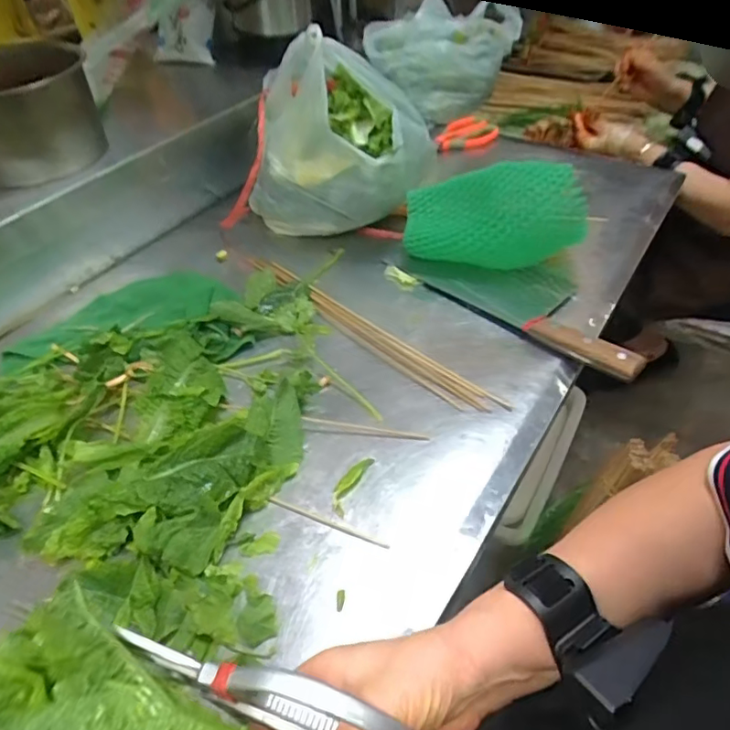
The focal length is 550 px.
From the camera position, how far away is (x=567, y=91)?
4.308ft

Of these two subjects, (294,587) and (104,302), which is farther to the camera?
(104,302)

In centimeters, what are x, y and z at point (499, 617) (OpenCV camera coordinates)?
(7.2, 13.5, 29.3)

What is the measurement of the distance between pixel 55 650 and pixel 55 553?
0.23m

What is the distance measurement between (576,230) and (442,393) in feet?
0.84

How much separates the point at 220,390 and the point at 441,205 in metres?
0.36

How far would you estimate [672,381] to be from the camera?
1.29m

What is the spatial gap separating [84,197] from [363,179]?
0.41 metres

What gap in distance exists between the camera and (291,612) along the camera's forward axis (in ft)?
1.35

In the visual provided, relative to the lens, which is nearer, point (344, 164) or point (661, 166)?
point (344, 164)

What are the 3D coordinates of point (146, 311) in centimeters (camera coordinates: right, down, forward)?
(-26.5, -6.5, 66.6)

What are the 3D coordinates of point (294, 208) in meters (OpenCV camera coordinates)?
(-0.099, -0.219, 0.768)

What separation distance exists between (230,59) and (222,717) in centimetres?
110.6

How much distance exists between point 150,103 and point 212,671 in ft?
3.48

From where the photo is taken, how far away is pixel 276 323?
64.8 cm

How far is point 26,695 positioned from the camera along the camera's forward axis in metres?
0.24

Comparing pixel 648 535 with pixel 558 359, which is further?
pixel 558 359

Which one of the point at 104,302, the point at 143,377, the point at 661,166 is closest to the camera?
the point at 143,377

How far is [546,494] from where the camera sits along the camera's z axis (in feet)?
3.17

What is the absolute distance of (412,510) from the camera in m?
0.47

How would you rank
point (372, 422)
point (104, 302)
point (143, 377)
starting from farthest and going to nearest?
point (104, 302), point (143, 377), point (372, 422)

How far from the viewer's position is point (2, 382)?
0.56 m

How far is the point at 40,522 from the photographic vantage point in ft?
1.48
